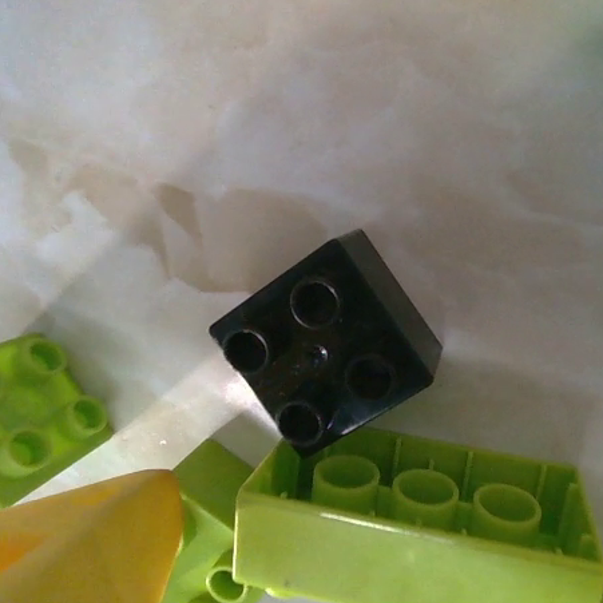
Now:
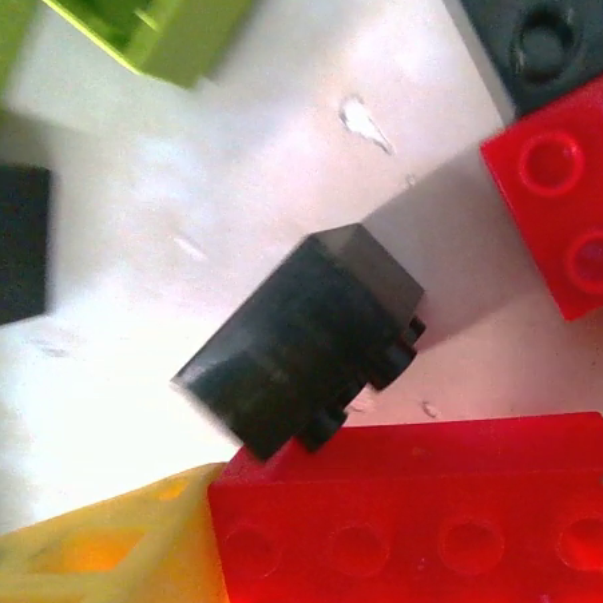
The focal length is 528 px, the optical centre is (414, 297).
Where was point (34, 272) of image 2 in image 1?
out of view
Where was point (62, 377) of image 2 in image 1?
out of view
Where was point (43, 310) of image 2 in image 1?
out of view
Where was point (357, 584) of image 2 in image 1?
out of view
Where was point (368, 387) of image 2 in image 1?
out of view
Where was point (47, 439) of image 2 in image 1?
out of view
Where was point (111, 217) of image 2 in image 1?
out of view
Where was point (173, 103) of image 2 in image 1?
out of view
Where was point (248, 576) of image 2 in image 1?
out of view
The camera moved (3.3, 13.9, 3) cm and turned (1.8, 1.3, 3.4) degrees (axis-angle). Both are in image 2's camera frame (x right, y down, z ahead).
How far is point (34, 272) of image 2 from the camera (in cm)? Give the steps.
Same point in image 1: out of view, so can't triangulate
Estimated depth ≈ 10.7 cm
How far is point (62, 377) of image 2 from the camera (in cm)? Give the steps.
Same point in image 1: out of view, so can't triangulate
Estimated depth ≈ 11.6 cm
